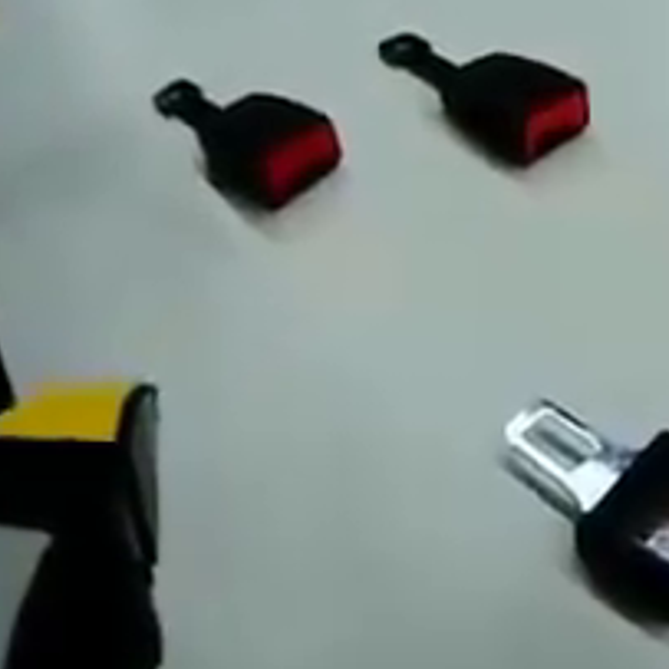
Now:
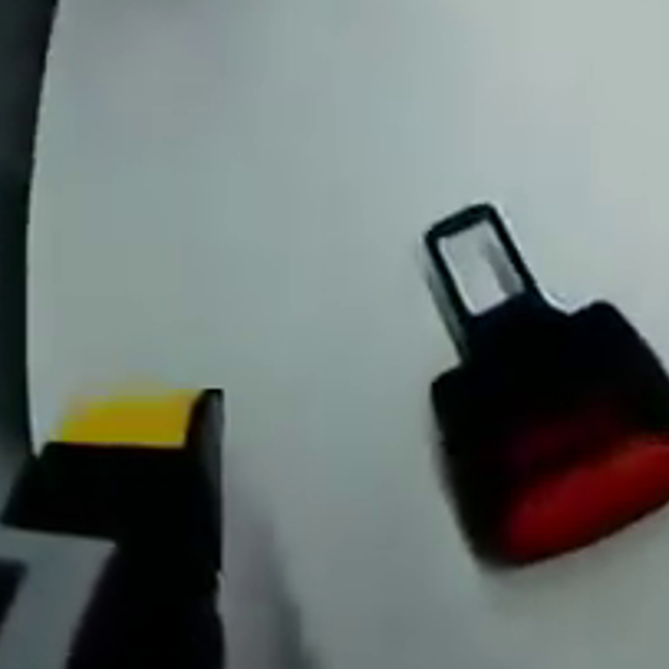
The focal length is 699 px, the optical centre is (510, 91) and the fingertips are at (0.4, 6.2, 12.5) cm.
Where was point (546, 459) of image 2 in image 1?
out of view
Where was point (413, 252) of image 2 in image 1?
[489, 446]
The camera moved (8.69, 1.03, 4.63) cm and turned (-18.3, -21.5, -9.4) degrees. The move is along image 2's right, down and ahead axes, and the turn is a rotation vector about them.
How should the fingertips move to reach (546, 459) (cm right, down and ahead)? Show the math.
In image 1: out of view, so can't triangulate
Estimated depth ~ 11.8 cm
Right of the camera ~ 0.7 cm
Down from the camera ~ 6.9 cm
Offset = (right, down, depth) - fingertips = (0.7, 6.9, 11.8) - (0.4, 6.2, 12.5) = (0.3, 0.7, -0.7) cm
If I closed now, would that point be between the fingertips? yes
